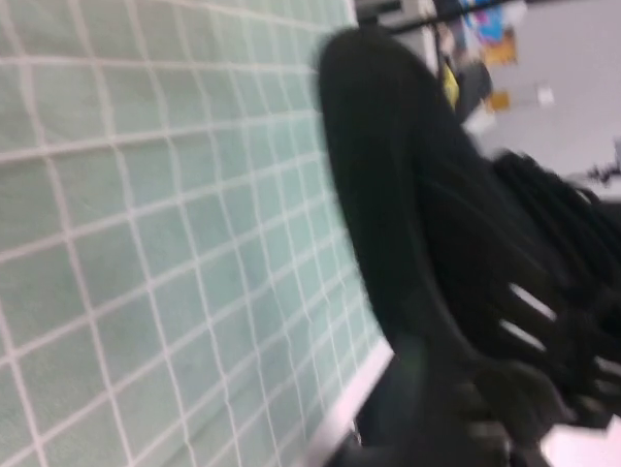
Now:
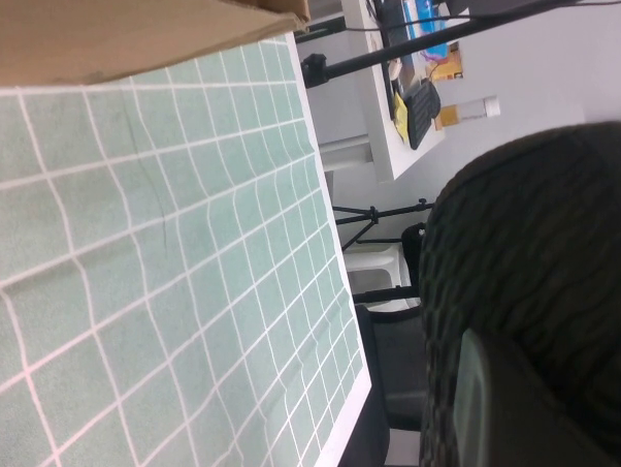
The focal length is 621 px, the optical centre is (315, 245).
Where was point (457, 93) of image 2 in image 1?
[509, 78]
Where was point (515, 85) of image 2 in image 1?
[569, 73]
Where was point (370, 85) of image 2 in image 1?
[422, 55]
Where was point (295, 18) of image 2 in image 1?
out of view
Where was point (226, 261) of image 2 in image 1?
[282, 174]
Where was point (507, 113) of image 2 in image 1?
[560, 103]
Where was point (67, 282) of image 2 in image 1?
[159, 152]
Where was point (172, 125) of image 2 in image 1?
[243, 47]
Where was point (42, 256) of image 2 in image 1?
[142, 126]
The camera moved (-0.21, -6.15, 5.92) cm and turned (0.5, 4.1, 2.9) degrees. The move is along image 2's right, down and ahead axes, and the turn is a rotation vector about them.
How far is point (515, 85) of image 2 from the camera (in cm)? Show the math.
Same point in image 1: (569, 73)
Lens distortion: small
Without the rotation = (569, 73) rotated by (-0.5, -4.1, -2.9) degrees = (509, 72)
Disparity in y = 72 − 85 = -13 px
Pixels from centre = 72 − 245 = -173 px
Depth = (focal length × move down − pixels from centre × move ahead) ÷ disparity = (621 × (-6.15) − (-173) × 5.92) ÷ (-13) = (-3819.15 − (-1024.16)) ÷ (-13) = -2794.99 ÷ (-13) = 215.0 cm
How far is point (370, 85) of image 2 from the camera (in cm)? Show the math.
Same point in image 1: (422, 55)
Lens distortion: small
Without the rotation = (422, 55) rotated by (-0.5, -4.1, -2.9) degrees = (367, 59)
Disparity in y = 59 − 85 = -26 px
Pixels from centre = 59 − 245 = -186 px
Depth = (focal length × move down − pixels from centre × move ahead) ÷ disparity = (621 × (-6.15) − (-186) × 5.92) ÷ (-26) = (-3819.15 − (-1101.12)) ÷ (-26) = -2718.03 ÷ (-26) = 104.5 cm
